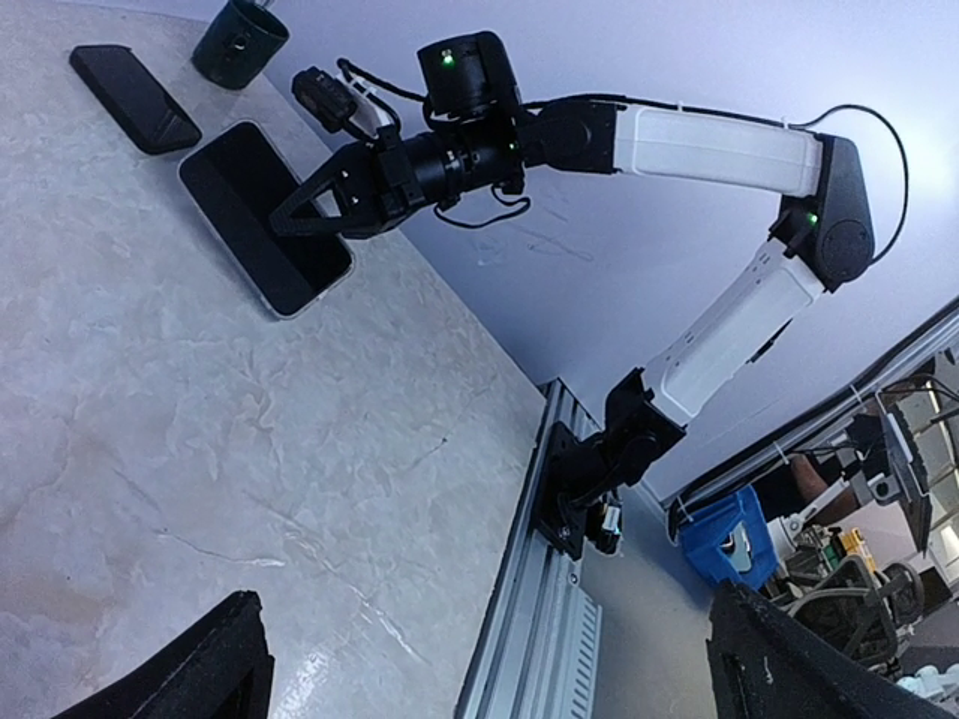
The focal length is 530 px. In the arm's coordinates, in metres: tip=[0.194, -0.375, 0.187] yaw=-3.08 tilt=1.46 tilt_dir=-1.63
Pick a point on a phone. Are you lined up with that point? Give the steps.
Phone: pixel (237, 179)
Going straight down, the gripper lands: below the picture
Offset right in the picture ≈ -0.127 m
Offset up in the picture ≈ 0.309 m
Picture right, in the arm's axes = (cos(yaw), sin(yaw)) = (cos(-3.08), sin(-3.08)) = (-0.998, -0.062)
Picture up, in the arm's axes = (-sin(yaw), cos(yaw)) = (0.062, -0.998)
Move = offset right × picture right + offset up × picture up = -0.127 × (-0.998, -0.062) + 0.309 × (0.062, -0.998) = (0.146, -0.301) m
New position = tip + move = (0.194, -0.375) + (0.146, -0.301) = (0.340, -0.676) m
Length of the move = √(0.146² + (-0.301)²) = 0.335 m
Lined up (within 0.02 m)? 0.335 ≥ 0.02, so no
